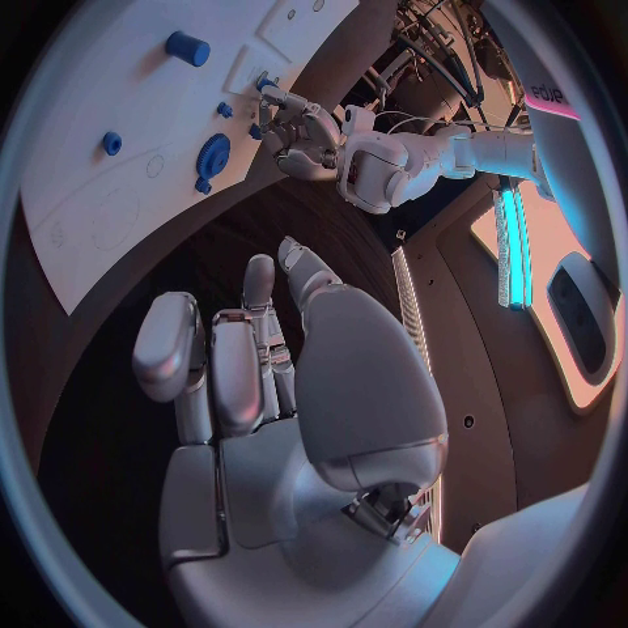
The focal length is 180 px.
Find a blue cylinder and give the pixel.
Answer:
(187, 50)

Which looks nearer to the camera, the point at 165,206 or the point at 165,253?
the point at 165,206

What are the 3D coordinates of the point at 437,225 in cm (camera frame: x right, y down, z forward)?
(204.5, -112.9, 225.3)

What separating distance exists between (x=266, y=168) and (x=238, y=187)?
0.123 metres

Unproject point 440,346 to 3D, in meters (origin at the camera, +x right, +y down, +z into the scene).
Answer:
(1.282, 0.252, 1.445)

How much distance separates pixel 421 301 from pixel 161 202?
7.689 ft

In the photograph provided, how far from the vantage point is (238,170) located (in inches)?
12.10

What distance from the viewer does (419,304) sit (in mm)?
1918

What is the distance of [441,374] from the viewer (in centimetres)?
130.2

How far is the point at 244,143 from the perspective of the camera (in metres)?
0.250

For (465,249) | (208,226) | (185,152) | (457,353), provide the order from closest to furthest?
(185,152), (208,226), (457,353), (465,249)

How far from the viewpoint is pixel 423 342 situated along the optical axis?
162.8 centimetres

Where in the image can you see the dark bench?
(157, 280)

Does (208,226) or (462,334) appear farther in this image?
(462,334)

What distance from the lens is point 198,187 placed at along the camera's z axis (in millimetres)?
214

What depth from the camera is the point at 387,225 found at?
3.093 m

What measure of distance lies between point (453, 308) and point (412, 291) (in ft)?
2.181

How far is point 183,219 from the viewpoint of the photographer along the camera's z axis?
0.263 metres

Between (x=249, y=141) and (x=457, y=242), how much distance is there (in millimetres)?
2638
